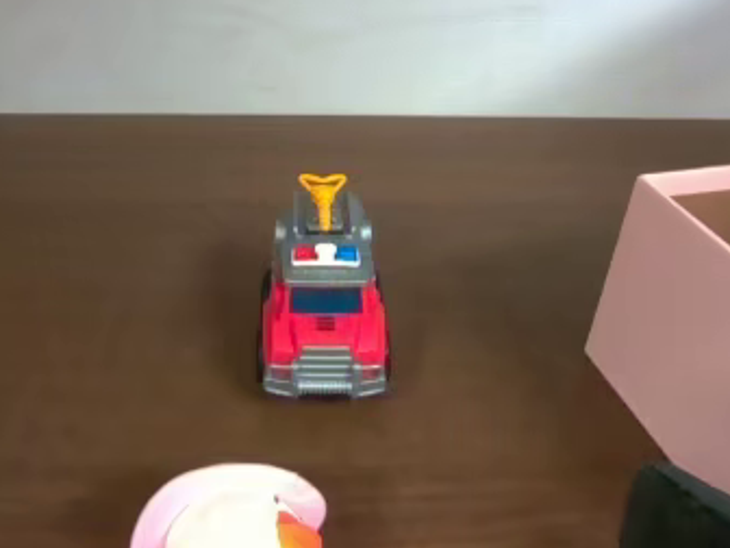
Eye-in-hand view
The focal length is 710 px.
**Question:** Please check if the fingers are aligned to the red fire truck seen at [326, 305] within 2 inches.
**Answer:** no

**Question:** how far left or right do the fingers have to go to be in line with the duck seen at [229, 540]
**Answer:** left 2.1 centimeters

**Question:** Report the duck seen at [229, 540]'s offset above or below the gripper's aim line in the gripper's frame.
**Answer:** down 11.1 centimeters

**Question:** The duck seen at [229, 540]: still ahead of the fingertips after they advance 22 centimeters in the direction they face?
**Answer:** no

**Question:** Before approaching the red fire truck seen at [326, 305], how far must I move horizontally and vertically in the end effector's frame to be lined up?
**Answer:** right 1.4 centimeters, down 9.0 centimeters

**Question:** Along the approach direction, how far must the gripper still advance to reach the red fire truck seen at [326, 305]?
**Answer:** 20.7 centimeters

